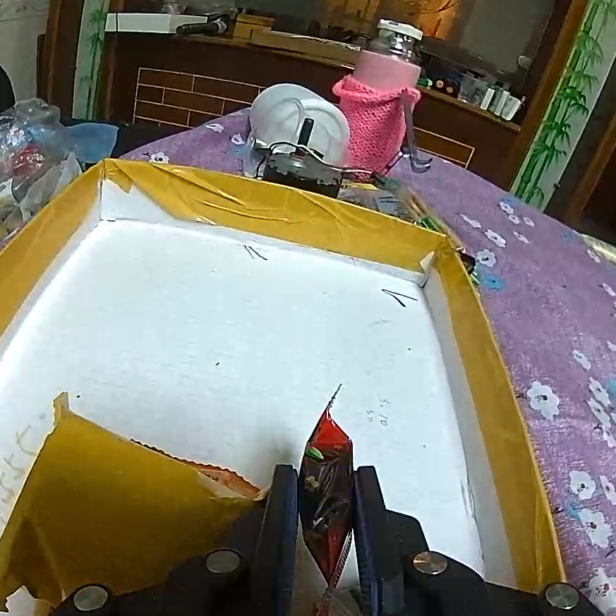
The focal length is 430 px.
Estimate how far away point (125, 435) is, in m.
0.16
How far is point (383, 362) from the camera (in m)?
0.23
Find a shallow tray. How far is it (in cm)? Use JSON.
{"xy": [476, 329], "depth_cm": 21.5}
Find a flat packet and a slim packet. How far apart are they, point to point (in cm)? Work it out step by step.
Flat packet: at (101, 513), depth ≈ 8.8 cm
Slim packet: at (325, 492), depth ≈ 11.0 cm
Offset in the image plane ≈ 5.2 cm
Depth offset = 11.0 - 8.8 = 2.2 cm
Total distance = √(offset in the image plane² + depth offset²) = √(5.2² + 2.2²) = 5.6 cm
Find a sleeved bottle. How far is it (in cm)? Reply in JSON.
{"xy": [384, 97], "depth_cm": 36.6}
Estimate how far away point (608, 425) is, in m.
0.26
